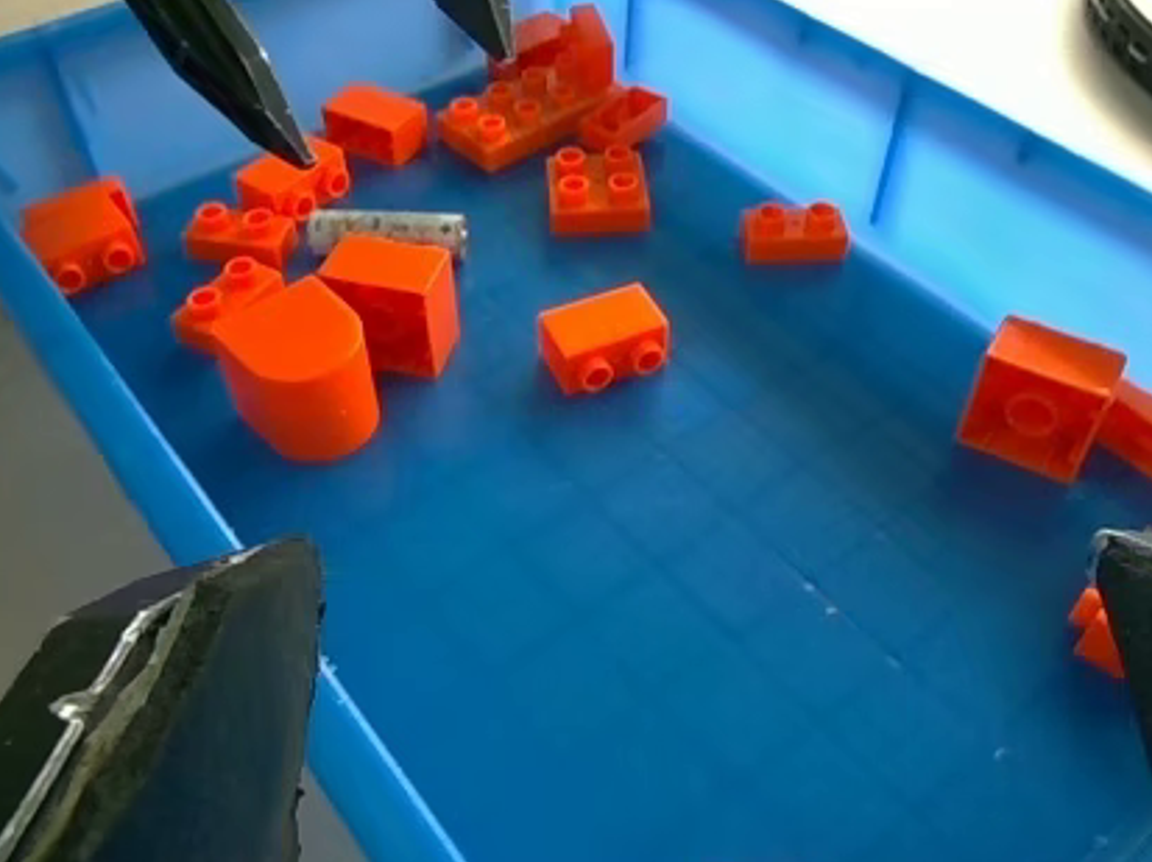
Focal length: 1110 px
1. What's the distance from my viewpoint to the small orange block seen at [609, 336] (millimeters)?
288mm
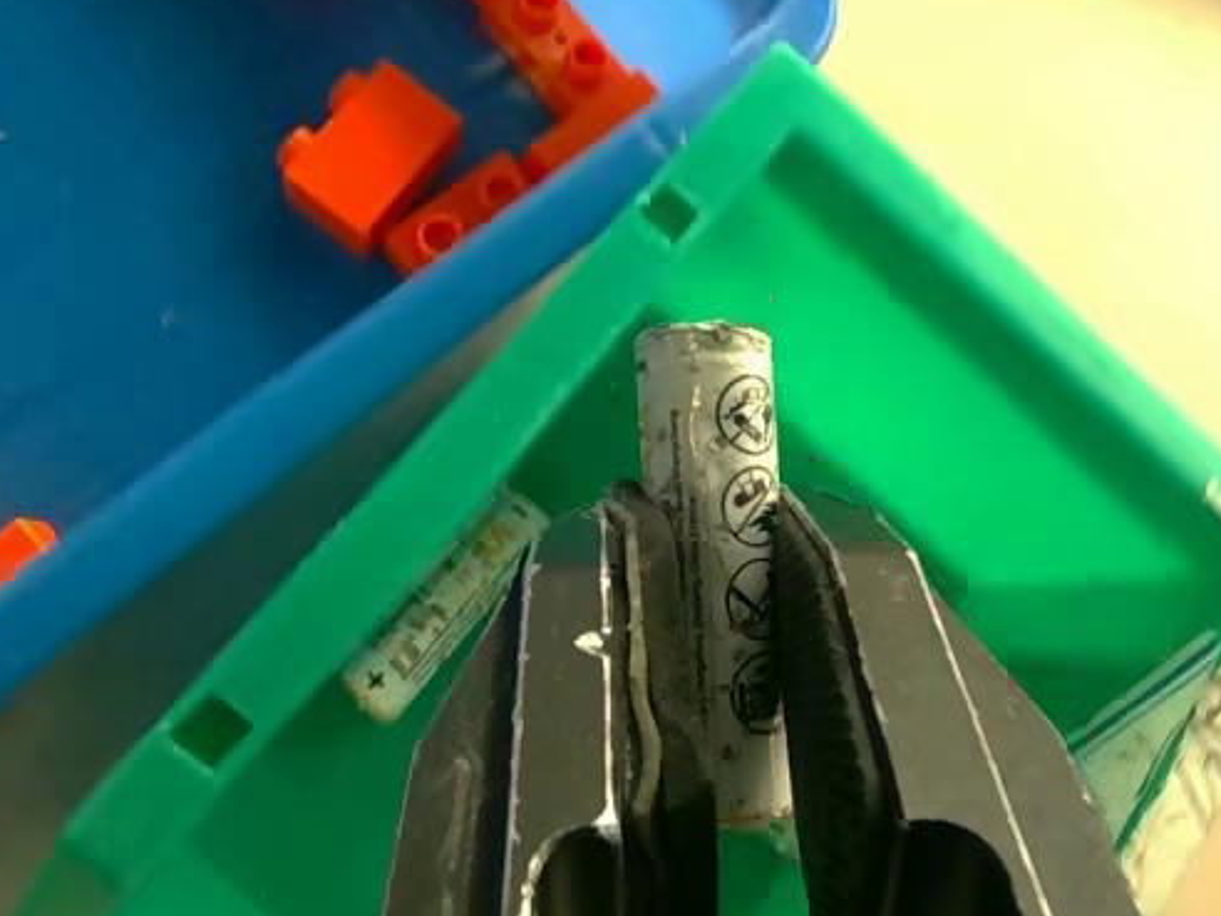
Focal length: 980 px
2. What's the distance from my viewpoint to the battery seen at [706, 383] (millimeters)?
93mm
